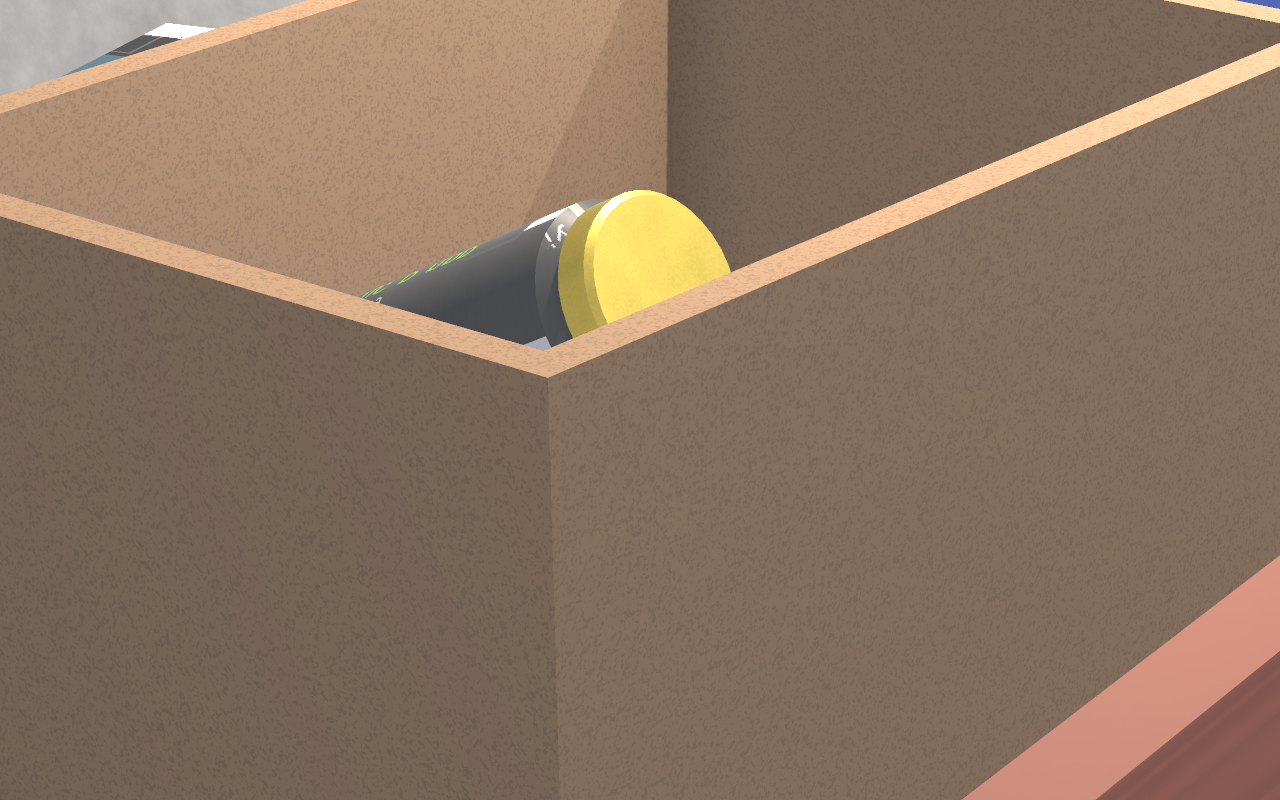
pixel column 272, row 15/pixel column 402, row 454 closer to camera: Pixel column 402, row 454
Euclidean pixel column 476, row 783–pixel column 402, row 454: 0.094 meters
estimated depth of pixel column 476, row 783: 1.148 meters
range to pixel column 1042, row 619: 1.292 meters
sensor-to-pixel column 364, row 283 distance: 1.451 meters
depth to pixel column 142, row 321: 1.184 meters
pixel column 671, row 347 camera depth: 1.120 meters
